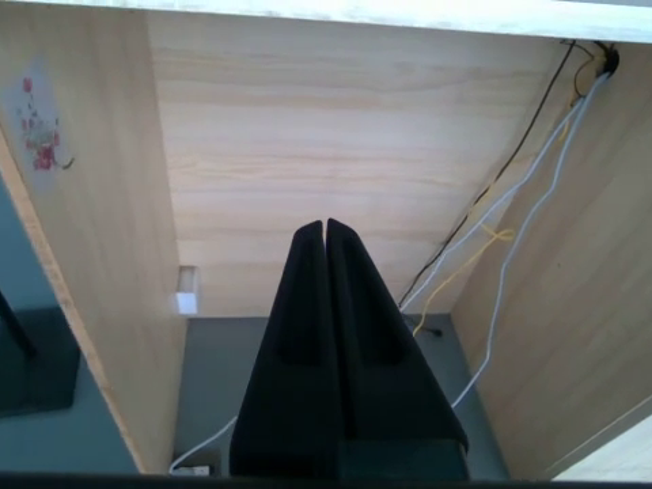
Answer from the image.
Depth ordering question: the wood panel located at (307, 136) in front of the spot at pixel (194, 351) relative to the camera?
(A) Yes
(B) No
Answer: A
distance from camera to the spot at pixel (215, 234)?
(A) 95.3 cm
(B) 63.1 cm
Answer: A
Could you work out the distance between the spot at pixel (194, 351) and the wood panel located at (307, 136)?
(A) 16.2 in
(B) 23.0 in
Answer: B
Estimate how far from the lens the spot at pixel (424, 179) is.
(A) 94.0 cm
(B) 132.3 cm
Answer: A
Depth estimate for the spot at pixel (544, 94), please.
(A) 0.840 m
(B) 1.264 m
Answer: A
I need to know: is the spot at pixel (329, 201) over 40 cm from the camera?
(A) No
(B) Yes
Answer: B
